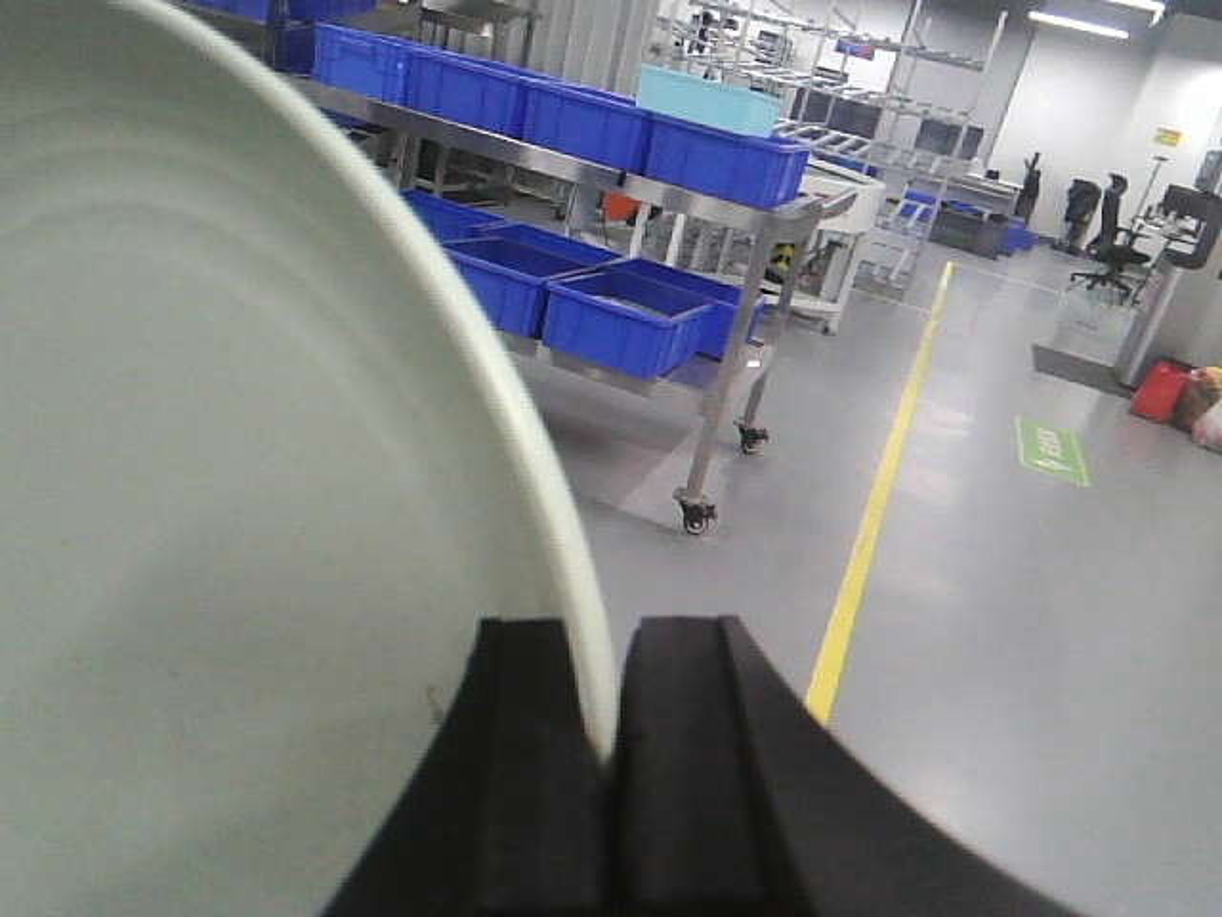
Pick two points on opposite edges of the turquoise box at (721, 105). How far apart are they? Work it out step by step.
True size ≈ 31.6 cm
Endpoints: (639, 85), (776, 119)
Size in the image = √((776 − 639)² + (119 − 85)²) = 141 px
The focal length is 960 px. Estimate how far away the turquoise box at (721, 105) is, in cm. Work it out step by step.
Depth = focal length × true size / size in the image = 960 × 31.6 / 141 = 215.1 cm
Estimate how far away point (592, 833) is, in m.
0.08
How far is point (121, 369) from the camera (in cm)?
15.0
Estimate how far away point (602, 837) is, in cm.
7.8
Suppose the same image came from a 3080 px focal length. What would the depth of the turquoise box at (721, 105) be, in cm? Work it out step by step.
Depth = focal length × true size / size in the image = 3080 × 31.6 / 141 = 690.3 cm
